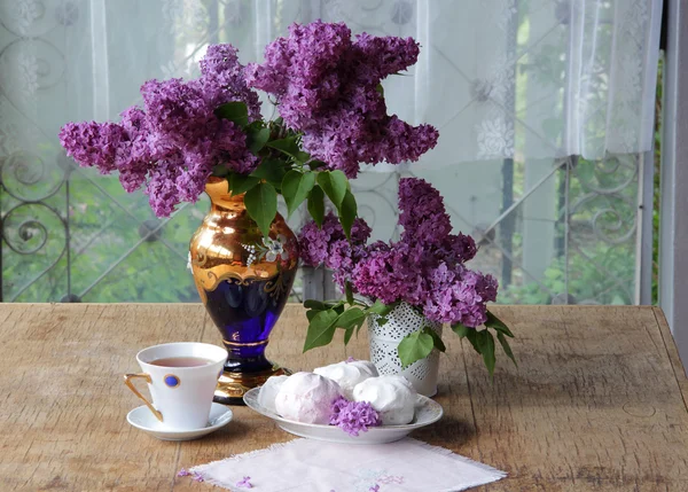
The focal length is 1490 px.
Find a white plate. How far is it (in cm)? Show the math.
Position in the image: (338, 436)
Opposite edges: (244, 401), (437, 420)
Apparent span = √((437 − 244)² + (420 − 401)²) = 194 px
Real span ≈ 22.6 cm
Distance from the camera = focal length × real span / apparent span = 1490 × 22.6 / 194 = 173.6 cm
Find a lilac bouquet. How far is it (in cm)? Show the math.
Position in the image: (256, 145)
Opposite edges: (70, 155), (431, 127)
Apparent span = √((431 − 70)² + (155 − 127)²) = 362 px
Real span ≈ 43.5 cm
Distance from the camera = focal length × real span / apparent span = 1490 × 43.5 / 362 = 179.0 cm
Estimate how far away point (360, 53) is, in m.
1.809
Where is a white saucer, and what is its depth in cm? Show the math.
Position in the image: (164, 434)
Opposite edges: (129, 422), (228, 422)
Apparent span = 228 − 129 = 99 px
Real span ≈ 11.8 cm
Distance from the camera = focal length × real span / apparent span = 1490 × 11.8 / 99 = 177.6 cm
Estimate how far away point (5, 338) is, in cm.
214.9
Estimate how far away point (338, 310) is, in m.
1.932
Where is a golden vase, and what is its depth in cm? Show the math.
Position in the image: (242, 284)
Opposite edges: (224, 179), (240, 401)
Apparent span = √((240 − 224)² + (401 − 179)²) = 223 px
Real span ≈ 28.0 cm
Distance from the camera = focal length × real span / apparent span = 1490 × 28.0 / 223 = 187.1 cm
